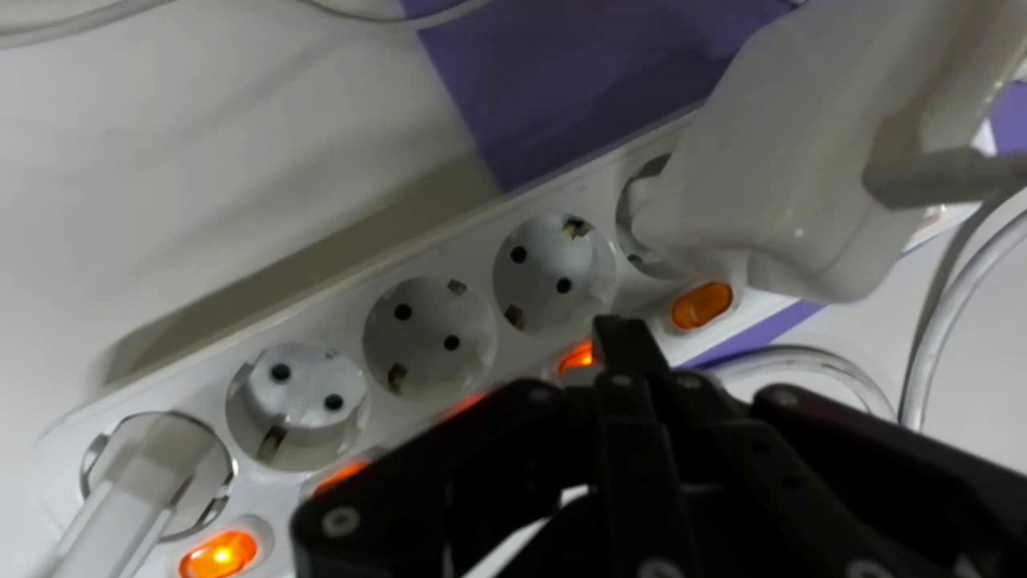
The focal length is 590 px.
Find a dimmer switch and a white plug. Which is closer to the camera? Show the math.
Dimmer switch: pixel (703, 305), depth ~ 19.1 cm
White plug: pixel (149, 477), depth ~ 14.9 cm
Compare the depths: 14.9 < 19.1
Closer: white plug
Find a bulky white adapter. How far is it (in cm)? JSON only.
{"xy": [786, 160], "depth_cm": 11.8}
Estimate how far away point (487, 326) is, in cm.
18.4
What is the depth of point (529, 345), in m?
0.18
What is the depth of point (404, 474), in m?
0.10
